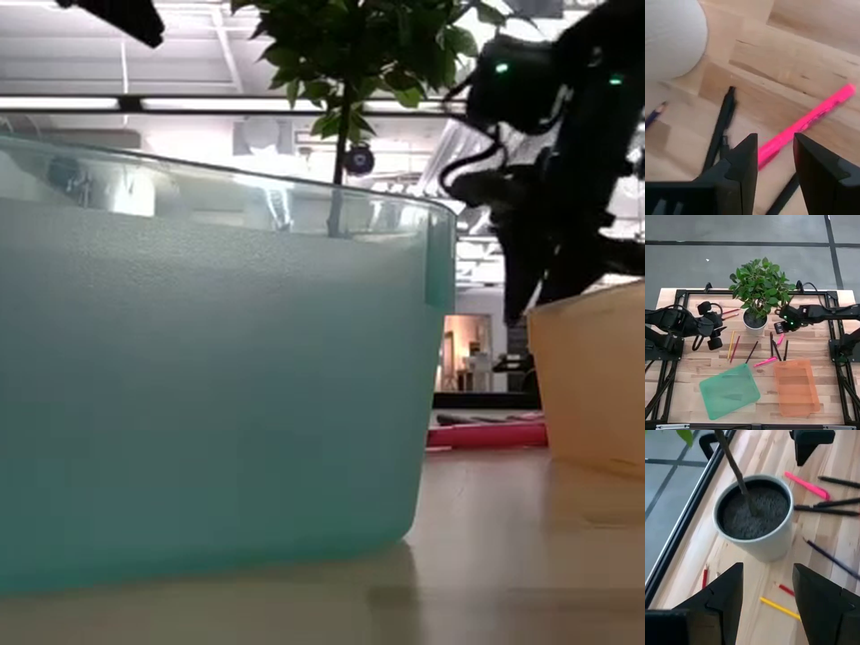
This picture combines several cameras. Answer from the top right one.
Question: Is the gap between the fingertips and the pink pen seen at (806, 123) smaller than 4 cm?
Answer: no

